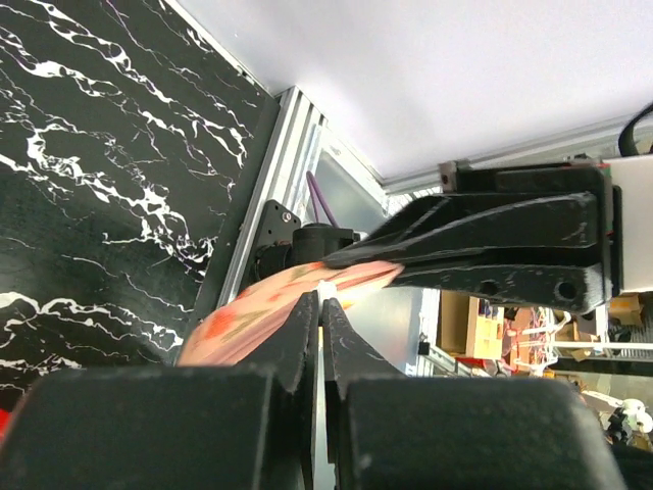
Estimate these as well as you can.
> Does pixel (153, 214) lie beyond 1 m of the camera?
no
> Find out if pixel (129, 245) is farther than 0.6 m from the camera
no
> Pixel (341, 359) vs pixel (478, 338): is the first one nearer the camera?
yes
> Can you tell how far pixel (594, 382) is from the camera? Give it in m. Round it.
It's roughly 3.34 m from the lens.
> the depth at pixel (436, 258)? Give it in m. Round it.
Maybe 0.20 m.
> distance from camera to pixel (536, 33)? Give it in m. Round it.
Close to 0.51 m.
